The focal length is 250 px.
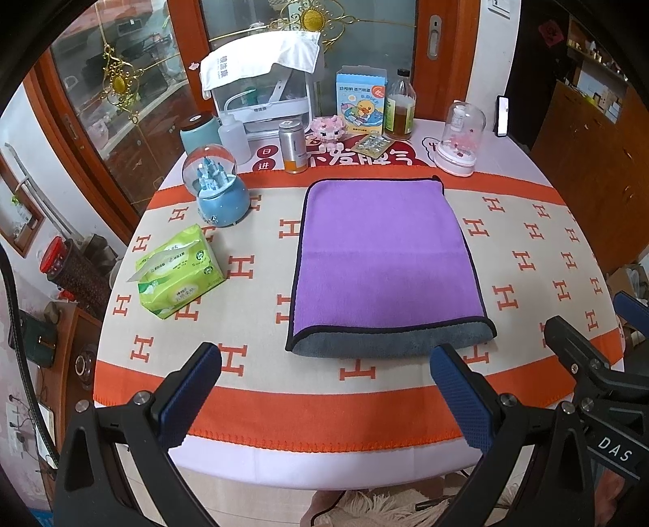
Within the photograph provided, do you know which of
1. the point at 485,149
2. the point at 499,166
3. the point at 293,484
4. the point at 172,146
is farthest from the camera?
the point at 172,146

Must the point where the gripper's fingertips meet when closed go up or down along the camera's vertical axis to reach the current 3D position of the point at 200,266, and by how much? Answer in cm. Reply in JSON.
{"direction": "up", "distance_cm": 4.7}

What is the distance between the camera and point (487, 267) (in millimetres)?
363

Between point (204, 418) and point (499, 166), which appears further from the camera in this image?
point (499, 166)

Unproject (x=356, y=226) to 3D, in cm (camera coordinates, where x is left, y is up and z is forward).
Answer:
(-5.7, 8.0, 41.2)

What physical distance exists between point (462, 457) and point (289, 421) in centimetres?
23.6

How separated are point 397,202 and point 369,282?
0.596 ft

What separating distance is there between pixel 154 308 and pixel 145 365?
98 millimetres

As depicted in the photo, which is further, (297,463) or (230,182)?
(230,182)

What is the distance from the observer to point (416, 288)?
350 millimetres

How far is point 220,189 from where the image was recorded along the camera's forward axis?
0.383m

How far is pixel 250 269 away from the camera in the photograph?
387 mm

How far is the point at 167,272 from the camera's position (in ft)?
1.044

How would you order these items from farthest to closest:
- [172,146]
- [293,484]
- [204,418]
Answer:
[172,146], [204,418], [293,484]

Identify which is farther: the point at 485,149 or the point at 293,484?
the point at 485,149

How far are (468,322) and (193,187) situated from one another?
0.477 meters

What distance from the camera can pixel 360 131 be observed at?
589 mm

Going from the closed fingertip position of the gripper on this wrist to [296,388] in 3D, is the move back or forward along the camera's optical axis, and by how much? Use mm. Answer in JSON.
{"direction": "forward", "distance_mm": 161}

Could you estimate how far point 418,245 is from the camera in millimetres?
388

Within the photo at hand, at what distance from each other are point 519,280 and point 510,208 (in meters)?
0.198

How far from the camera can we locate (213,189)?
1.253ft

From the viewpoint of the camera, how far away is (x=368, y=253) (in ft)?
1.260

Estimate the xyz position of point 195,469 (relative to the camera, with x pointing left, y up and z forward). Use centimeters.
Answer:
(17.3, -26.5, 22.9)

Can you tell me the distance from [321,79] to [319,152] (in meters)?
0.275

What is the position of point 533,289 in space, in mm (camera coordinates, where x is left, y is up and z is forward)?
(-382, -27, 335)

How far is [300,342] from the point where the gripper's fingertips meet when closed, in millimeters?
177

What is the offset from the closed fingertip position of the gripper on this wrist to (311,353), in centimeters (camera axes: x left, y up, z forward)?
(1.4, -6.2, 16.7)
